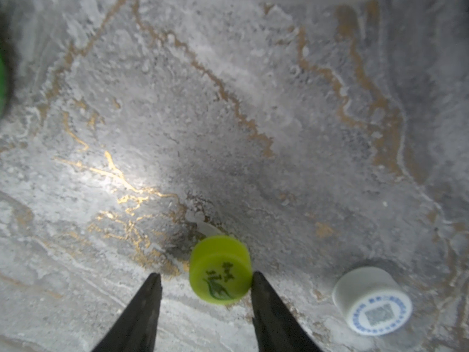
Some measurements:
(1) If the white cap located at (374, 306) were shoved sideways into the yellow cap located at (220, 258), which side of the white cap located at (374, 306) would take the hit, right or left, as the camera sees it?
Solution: left
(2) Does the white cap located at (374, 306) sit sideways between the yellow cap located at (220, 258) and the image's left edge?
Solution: no
